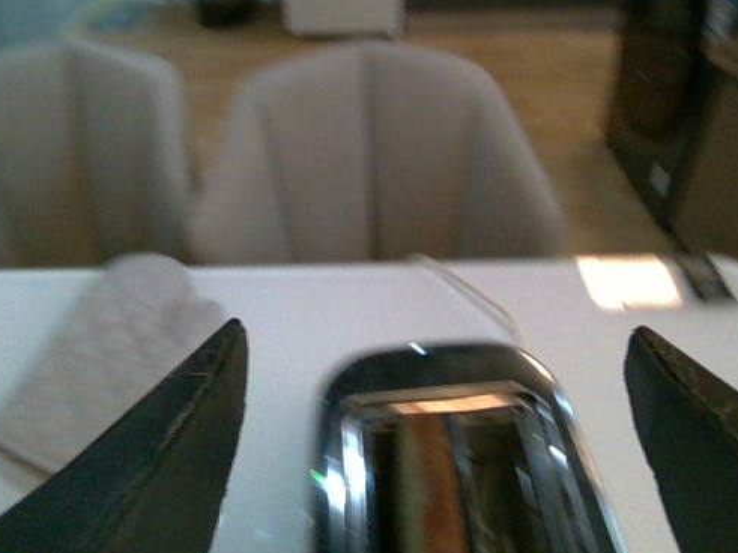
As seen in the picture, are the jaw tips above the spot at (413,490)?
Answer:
yes
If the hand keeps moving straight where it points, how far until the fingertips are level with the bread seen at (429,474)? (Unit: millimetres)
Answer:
134 millimetres
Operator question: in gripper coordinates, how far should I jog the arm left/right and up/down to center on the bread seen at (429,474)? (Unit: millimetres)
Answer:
14 millimetres right / 219 millimetres down
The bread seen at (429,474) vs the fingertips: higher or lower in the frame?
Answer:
lower
